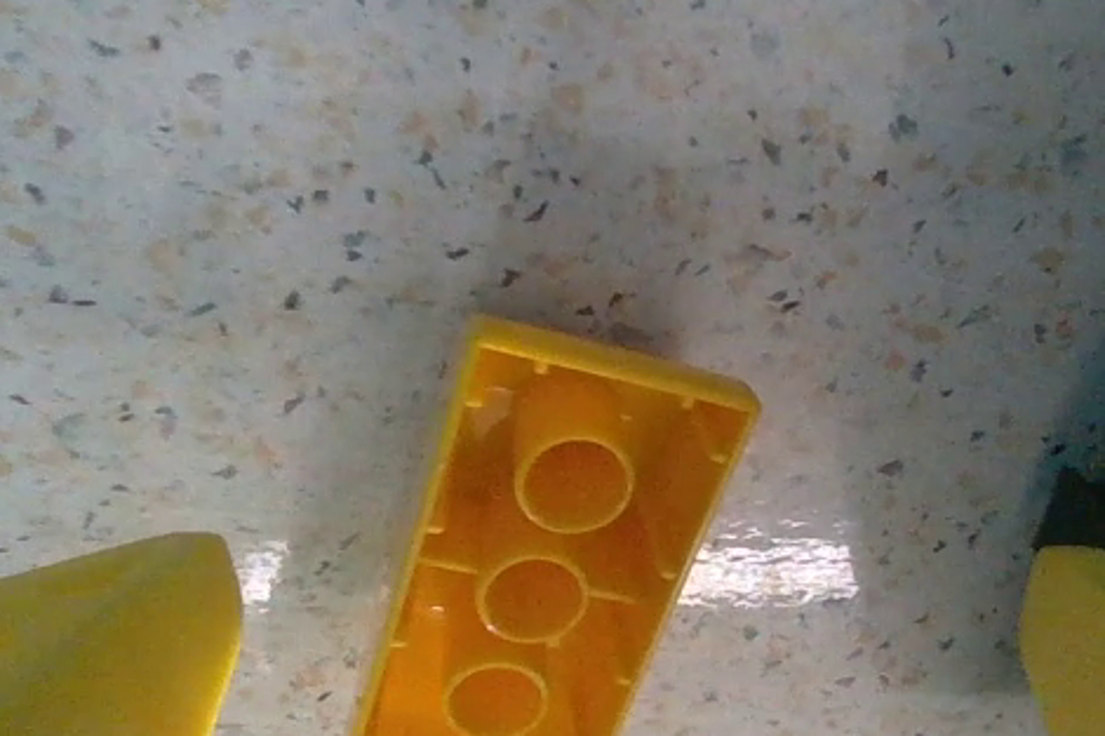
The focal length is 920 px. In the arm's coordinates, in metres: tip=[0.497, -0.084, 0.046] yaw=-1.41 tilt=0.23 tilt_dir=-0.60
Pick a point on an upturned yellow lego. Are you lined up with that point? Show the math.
Upturned yellow lego: at (546, 574)
Where the gripper would land: (615, 536)
Gap right in the picture ≈ -0.008 m
Gap up in the picture ≈ -0.007 m
Picture right, in the arm's axes = (cos(yaw), sin(yaw)) = (cos(-1.41), sin(-1.41)) = (0.160, -0.987)
Picture up, in the arm's axes = (-sin(yaw), cos(yaw)) = (0.987, 0.160)
Move = gap right * picture right + gap up * picture up = -0.008 * (0.160, -0.987) + (-0.007) * (0.987, 0.160) = (-0.008, 0.007) m
Goal = tip + move = (0.497, -0.084) + (-0.008, 0.007) = (0.489, -0.077) m
Length of the move = sqrt((-0.008)^2 + 0.007^2) = 0.011 m
Lined up (within 0.02 m)? 0.011 < 0.02, so yes
